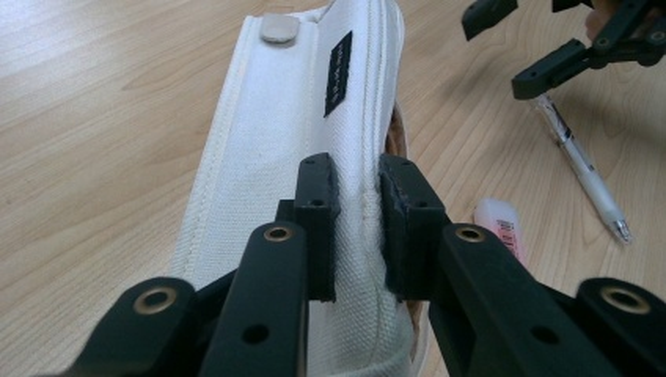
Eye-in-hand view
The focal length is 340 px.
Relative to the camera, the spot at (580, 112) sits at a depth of 0.300 meters.
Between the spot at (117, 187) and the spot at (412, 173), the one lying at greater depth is the spot at (117, 187).
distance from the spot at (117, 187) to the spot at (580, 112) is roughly 0.360 meters
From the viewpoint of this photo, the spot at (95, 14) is 0.234 meters away.
